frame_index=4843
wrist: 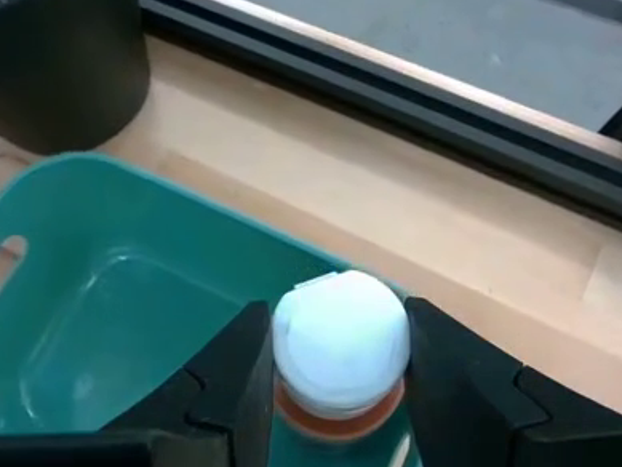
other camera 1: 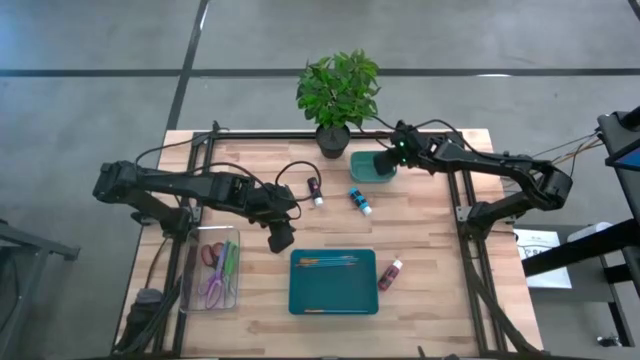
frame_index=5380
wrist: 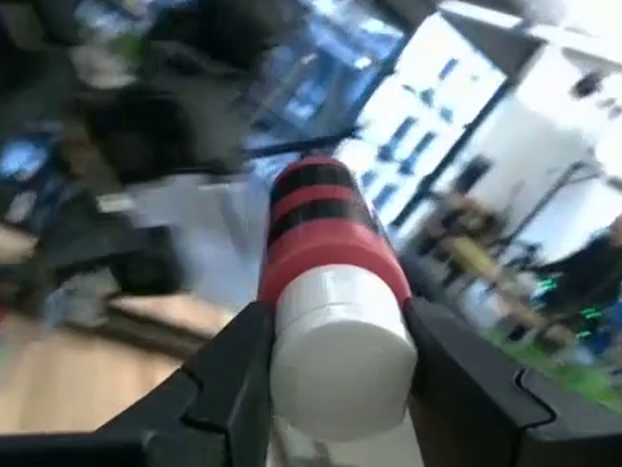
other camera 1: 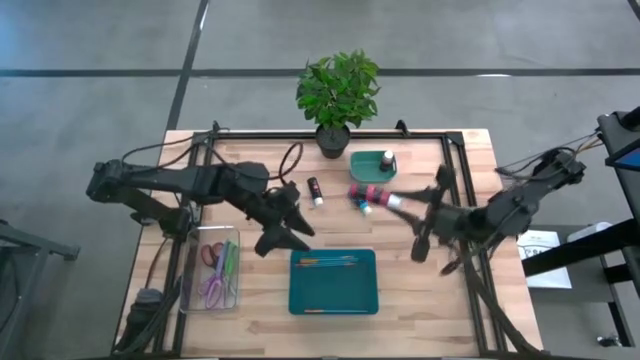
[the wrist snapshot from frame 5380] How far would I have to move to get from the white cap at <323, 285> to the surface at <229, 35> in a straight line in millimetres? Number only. 254
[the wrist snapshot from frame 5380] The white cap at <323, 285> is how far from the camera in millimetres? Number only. 96
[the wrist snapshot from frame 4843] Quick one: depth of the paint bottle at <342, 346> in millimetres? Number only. 94
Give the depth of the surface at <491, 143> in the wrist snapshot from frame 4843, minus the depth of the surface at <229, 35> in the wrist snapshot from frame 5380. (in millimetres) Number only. -86
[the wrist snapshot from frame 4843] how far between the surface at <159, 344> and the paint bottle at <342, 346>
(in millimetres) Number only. 134
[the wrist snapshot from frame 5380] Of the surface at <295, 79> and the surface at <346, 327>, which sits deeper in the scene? surface at <295, 79>
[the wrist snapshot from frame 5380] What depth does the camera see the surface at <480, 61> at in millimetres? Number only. 4888
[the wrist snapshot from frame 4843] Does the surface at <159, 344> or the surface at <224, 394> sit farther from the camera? surface at <159, 344>
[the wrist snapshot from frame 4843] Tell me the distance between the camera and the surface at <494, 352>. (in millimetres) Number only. 80
